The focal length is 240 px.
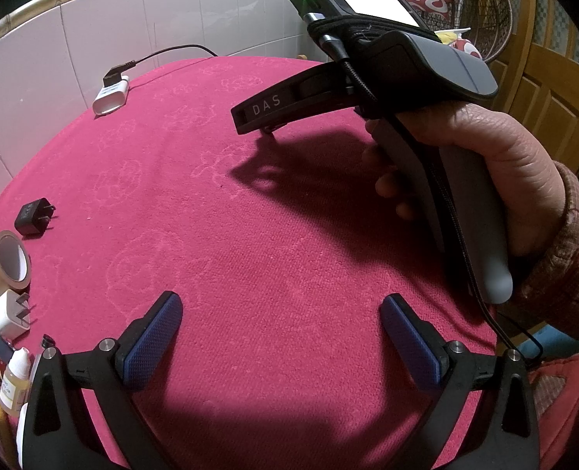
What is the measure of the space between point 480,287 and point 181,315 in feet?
0.507

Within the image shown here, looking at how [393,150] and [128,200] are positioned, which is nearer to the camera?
[393,150]

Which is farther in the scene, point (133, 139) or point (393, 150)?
point (133, 139)

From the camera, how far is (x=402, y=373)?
9.3 cm

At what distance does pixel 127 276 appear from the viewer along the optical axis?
0.383 ft

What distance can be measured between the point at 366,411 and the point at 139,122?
1.091 feet

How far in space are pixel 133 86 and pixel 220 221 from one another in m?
0.400

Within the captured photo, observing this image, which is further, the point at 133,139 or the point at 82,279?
the point at 133,139

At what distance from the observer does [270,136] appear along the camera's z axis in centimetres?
19.5

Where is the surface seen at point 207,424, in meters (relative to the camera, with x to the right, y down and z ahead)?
(-0.036, 0.085, 0.078)

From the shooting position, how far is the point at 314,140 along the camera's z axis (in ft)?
0.634

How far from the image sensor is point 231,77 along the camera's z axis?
0.291 metres

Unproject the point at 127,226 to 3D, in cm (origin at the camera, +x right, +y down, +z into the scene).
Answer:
(-11.0, -0.5, 13.7)

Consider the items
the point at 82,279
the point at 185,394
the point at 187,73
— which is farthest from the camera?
the point at 187,73

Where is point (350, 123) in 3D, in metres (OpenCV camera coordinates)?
(0.061, -0.110, 0.215)

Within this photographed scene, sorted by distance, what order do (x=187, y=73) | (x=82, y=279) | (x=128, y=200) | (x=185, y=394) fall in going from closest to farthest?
1. (x=185, y=394)
2. (x=82, y=279)
3. (x=128, y=200)
4. (x=187, y=73)

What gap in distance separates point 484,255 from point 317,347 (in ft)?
0.312

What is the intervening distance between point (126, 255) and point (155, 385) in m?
0.081

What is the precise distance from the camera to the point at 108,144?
19.8cm

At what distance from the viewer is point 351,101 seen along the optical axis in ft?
0.312

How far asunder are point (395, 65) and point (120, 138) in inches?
10.66

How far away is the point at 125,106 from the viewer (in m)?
0.259

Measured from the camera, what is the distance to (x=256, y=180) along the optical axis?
0.536ft
